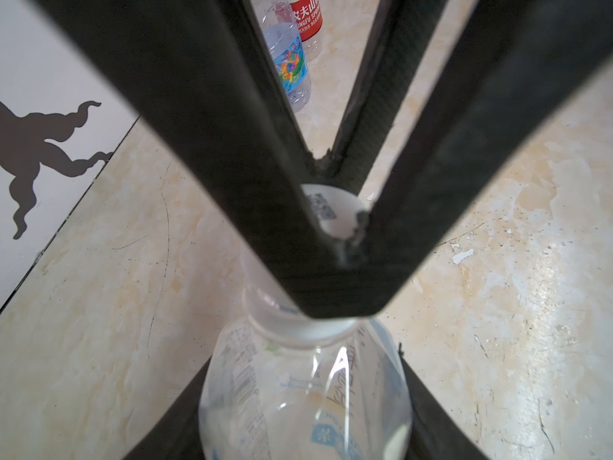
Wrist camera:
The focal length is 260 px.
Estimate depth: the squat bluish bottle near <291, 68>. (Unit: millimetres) 320 millimetres or so.
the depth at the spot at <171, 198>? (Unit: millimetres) Around 377 millimetres.
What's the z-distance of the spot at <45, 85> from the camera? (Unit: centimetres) Estimated at 39.6 centimetres.
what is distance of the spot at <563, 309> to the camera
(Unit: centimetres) Estimated at 21.3 centimetres.
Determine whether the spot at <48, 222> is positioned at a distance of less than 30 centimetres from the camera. No
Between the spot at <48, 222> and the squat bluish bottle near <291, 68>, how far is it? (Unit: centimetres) It comes to 48.1 centimetres.
